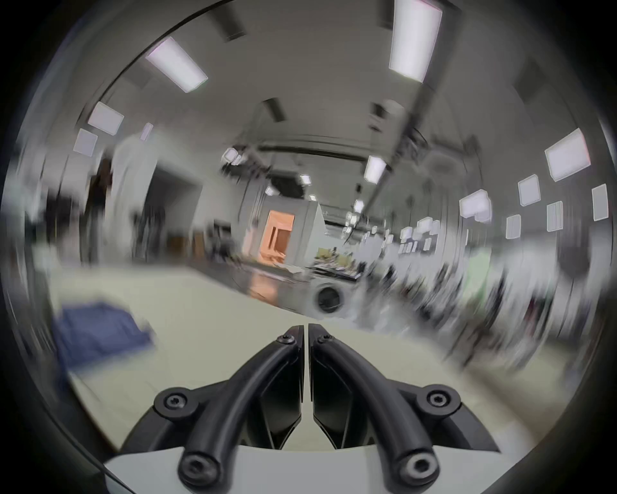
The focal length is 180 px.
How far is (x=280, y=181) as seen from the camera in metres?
6.302

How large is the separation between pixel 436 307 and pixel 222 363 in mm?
5441

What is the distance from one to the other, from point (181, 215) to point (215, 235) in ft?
4.672

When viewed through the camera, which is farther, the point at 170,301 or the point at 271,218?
the point at 271,218

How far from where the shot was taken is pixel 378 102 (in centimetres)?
380.2

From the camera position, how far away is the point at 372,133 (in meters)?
5.194

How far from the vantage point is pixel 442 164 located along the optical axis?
2.900 metres

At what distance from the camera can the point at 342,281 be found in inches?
87.90

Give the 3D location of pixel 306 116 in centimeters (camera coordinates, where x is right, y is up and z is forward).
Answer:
(-8.7, 429.4, 503.5)

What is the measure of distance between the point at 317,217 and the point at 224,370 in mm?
7460

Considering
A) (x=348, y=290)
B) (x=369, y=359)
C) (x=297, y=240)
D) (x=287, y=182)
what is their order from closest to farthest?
(x=369, y=359), (x=348, y=290), (x=287, y=182), (x=297, y=240)

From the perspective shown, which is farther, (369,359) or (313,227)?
(313,227)

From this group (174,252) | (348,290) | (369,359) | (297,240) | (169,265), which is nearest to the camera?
(369,359)

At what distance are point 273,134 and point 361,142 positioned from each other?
3.418 m

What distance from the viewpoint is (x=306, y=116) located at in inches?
197.23

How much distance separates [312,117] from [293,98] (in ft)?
3.074

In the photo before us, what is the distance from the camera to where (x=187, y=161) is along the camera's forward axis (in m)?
4.239

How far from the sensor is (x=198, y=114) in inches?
194.80

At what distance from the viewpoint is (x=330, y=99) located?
163.05 inches

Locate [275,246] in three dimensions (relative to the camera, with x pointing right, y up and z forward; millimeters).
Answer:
(-1388, 52, 7636)

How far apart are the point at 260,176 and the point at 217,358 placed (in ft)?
25.062

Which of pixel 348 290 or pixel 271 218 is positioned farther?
pixel 271 218

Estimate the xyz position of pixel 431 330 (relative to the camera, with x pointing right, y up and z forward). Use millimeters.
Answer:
(2682, -1825, 3152)
